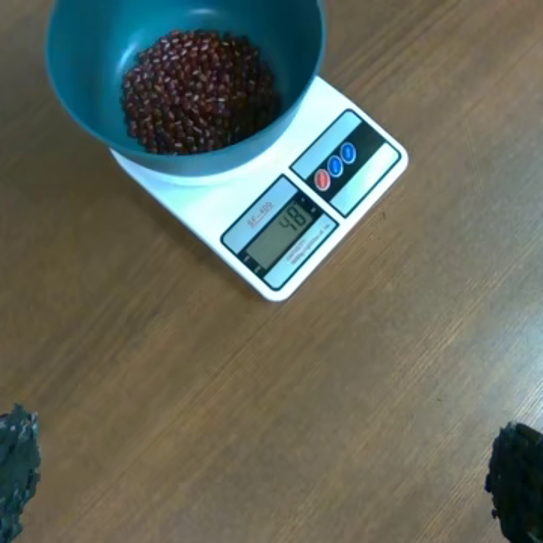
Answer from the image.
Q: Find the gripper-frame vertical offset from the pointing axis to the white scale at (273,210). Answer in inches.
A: down by 1.7 inches
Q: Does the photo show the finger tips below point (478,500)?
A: no
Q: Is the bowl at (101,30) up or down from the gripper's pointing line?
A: up
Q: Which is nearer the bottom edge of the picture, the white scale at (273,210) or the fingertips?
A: the fingertips
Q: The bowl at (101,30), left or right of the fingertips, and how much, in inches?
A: left by 4.6 inches
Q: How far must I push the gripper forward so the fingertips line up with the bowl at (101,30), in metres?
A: roughly 0.300 metres
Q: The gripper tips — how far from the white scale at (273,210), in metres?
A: roughly 0.266 metres
